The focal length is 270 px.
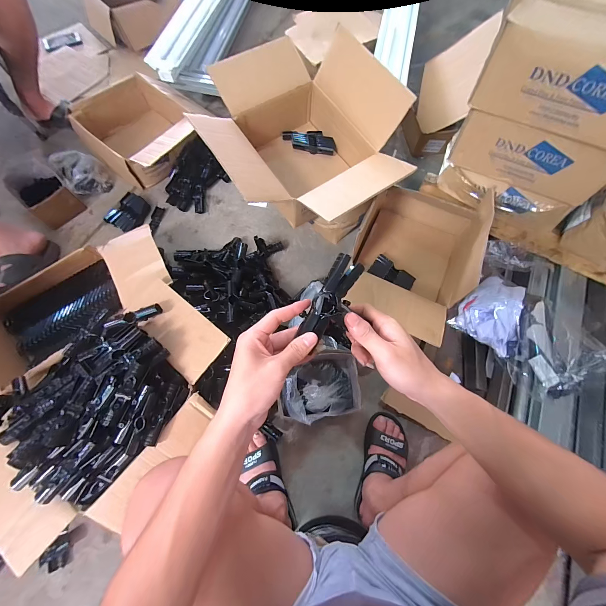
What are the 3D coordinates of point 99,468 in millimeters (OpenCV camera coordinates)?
(-425, 345, 568)

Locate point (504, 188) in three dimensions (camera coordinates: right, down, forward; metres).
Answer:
(0.491, -0.281, 0.664)

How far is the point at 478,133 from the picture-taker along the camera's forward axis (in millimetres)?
604

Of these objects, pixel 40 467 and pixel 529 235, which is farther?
pixel 529 235

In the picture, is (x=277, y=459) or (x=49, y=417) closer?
(x=49, y=417)

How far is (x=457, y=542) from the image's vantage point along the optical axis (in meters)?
0.37

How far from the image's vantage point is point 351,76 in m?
0.69

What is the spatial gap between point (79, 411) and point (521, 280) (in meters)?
1.16

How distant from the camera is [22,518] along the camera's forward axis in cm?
53.3

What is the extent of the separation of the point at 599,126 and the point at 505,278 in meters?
0.45

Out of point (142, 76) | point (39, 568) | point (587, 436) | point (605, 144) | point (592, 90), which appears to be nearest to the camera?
point (592, 90)

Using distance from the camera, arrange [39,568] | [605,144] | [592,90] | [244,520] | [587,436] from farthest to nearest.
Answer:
[587,436], [39,568], [605,144], [592,90], [244,520]

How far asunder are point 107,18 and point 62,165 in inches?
30.54

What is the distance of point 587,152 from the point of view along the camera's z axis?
1.721 ft

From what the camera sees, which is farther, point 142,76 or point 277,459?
point 142,76

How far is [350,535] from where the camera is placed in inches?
25.16

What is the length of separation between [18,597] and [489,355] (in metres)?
1.26

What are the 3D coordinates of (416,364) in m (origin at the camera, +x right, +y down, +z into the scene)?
(0.123, 0.067, 0.296)

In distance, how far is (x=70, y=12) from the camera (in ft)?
4.24

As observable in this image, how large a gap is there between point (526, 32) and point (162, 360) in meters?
0.91

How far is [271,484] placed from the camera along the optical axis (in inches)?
24.25

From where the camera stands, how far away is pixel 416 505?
1.426 feet

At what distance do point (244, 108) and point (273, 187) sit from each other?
290 mm
